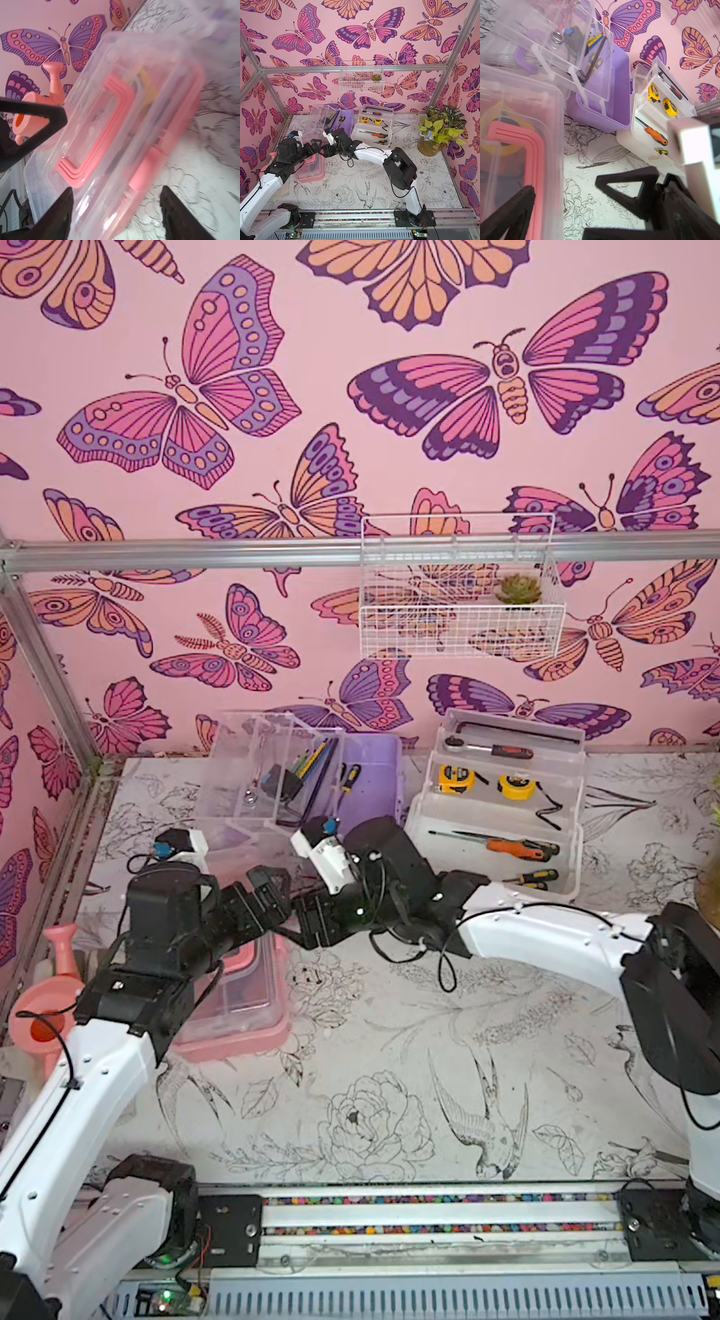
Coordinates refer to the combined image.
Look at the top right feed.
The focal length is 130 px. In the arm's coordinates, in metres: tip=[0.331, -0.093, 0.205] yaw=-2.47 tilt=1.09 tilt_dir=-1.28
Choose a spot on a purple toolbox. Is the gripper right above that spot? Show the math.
Purple toolbox: pixel (602, 104)
Where the gripper would land: (534, 194)
Gap right in the picture ≈ 0.075 m
Gap up in the picture ≈ 0.155 m
Picture right, in the arm's axes = (cos(yaw), sin(yaw)) = (cos(-2.47), sin(-2.47)) = (-0.783, -0.622)
Picture up, in the arm's axes = (-sin(yaw), cos(yaw)) = (0.622, -0.783)
Move = gap right × picture right + gap up × picture up = 0.075 × (-0.783, -0.622) + 0.155 × (0.622, -0.783) = (0.038, -0.168) m
Target = tip + move = (0.331, -0.093) + (0.038, -0.168) = (0.369, -0.261) m
Length of the move = √(0.038² + (-0.168)²) = 0.172 m
Lined up (within 0.02 m)? 0.172 ≥ 0.02, so no
